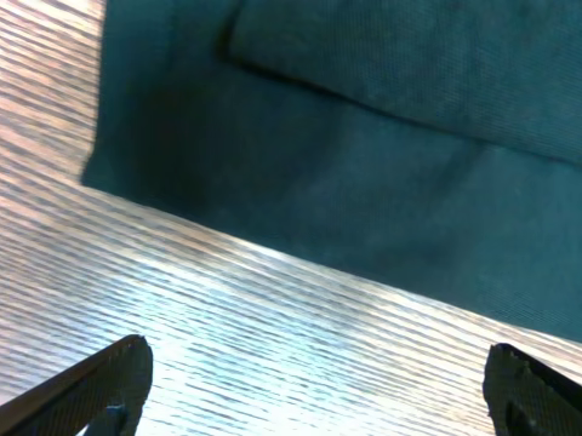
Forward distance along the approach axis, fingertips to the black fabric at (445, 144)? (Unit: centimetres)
6.4
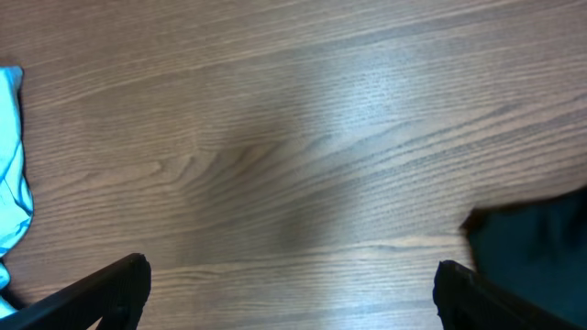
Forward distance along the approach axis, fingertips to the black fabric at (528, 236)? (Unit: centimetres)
16.9
